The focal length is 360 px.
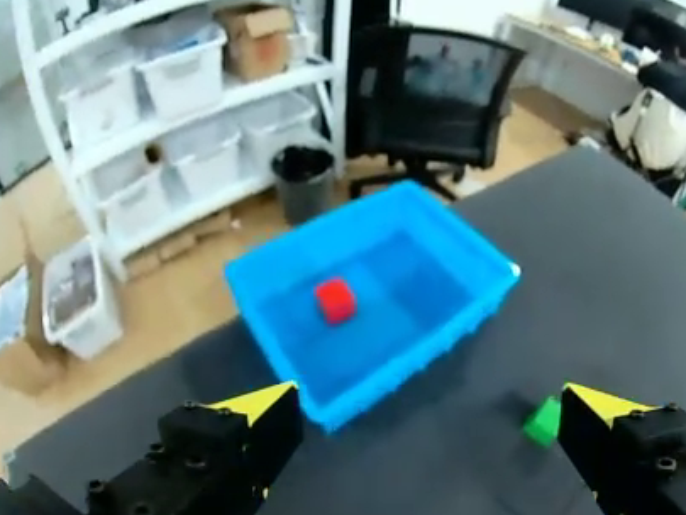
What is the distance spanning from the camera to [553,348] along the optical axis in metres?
0.324

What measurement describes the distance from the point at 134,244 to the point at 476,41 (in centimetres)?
141.1

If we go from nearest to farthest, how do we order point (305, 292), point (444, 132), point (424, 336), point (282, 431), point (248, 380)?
point (282, 431), point (248, 380), point (424, 336), point (305, 292), point (444, 132)

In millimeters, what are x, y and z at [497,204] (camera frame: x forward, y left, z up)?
(482, -222, 79)

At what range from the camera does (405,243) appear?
42.5 centimetres

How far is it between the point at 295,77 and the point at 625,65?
1993 mm

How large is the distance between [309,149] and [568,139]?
72.43 inches

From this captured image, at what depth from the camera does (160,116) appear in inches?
39.95

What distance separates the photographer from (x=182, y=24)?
3.265 ft

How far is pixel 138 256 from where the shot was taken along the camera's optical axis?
1.356 metres

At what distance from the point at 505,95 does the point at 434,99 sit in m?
0.237

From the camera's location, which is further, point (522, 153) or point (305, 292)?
point (522, 153)

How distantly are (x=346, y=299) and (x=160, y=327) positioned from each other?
113.8 centimetres

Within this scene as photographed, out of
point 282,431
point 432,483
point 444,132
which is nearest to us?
point 282,431

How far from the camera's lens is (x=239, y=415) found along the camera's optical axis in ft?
0.273

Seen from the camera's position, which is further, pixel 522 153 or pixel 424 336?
pixel 522 153

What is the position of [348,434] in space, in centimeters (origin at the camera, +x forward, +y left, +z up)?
(28.4, 0.2, -15.2)

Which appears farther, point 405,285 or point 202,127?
point 202,127

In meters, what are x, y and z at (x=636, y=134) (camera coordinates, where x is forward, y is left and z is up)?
(1.290, -1.451, 0.655)

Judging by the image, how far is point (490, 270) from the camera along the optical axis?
0.330 meters

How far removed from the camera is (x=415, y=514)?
232 millimetres

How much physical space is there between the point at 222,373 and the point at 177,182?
1236 millimetres

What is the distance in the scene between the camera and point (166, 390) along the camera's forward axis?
0.312 meters
